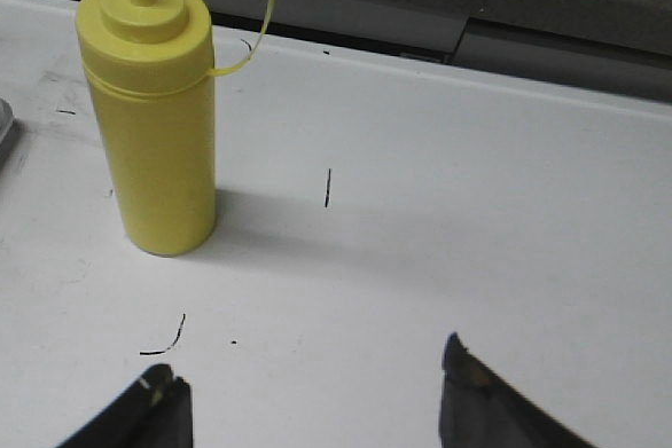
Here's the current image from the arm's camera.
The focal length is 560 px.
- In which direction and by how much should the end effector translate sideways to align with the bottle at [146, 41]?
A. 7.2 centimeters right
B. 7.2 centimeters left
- B
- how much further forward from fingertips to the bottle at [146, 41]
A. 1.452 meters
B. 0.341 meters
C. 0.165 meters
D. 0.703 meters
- C
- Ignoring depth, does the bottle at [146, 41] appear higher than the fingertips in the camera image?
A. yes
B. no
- A
